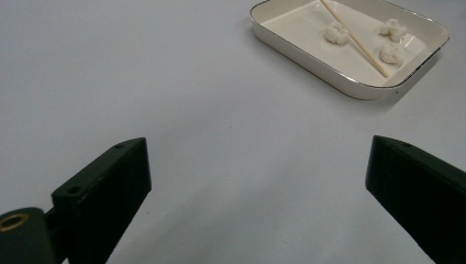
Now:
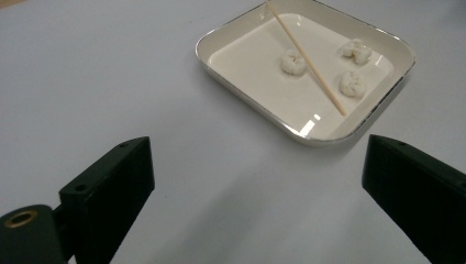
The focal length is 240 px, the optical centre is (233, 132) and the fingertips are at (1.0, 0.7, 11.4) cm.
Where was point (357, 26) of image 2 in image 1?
[392, 10]
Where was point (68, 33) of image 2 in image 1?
out of view
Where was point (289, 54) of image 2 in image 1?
[334, 25]
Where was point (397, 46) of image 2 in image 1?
[430, 27]
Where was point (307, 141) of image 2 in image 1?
[355, 85]
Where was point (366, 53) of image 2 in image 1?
[402, 30]
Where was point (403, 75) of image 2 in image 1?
[438, 48]
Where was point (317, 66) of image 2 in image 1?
[358, 37]
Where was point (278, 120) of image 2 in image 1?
[331, 69]
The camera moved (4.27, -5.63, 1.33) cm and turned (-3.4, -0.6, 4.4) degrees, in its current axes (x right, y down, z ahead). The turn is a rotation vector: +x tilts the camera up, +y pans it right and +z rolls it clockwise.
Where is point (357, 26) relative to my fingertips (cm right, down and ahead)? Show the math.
In image 1: (392, 10)
Lens distortion: small
Without the rotation = (392, 10) rotated by (3.4, 0.6, -4.4) degrees = (390, -22)
Parallax in y = -22 - 26 = -48 px
Pixels from centre = -22 - 132 = -154 px
Depth = (focal length · move down - pixels from centre · move ahead) / parallax = (240 · (-5.63) - (-154) · 1.33) / (-48) = (-1351.2 - (-204.82)) / (-48) = -1146.38 / (-48) = 23.9 cm
Right of the camera ≈ 12.6 cm
Down from the camera ≈ -10.6 cm
From the fingertips = (right, down, depth) - fingertips = (12.6, -10.6, 23.9) - (1.0, 0.7, 11.4) = (11.6, -11.3, 12.5) cm
Would the fingertips close on that exact spot? no
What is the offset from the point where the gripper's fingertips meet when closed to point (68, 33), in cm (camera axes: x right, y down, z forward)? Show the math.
In image 1: out of view, so can't triangulate
Depth by eye ≈ 25.1 cm
Right of the camera ≈ -17.5 cm
Down from the camera ≈ -10.5 cm
From the fingertips = (right, down, depth) - fingertips = (-17.5, -10.5, 25.1) - (1.0, 0.7, 11.4) = (-18.5, -11.2, 13.7) cm
Would the fingertips close on that exact spot? no
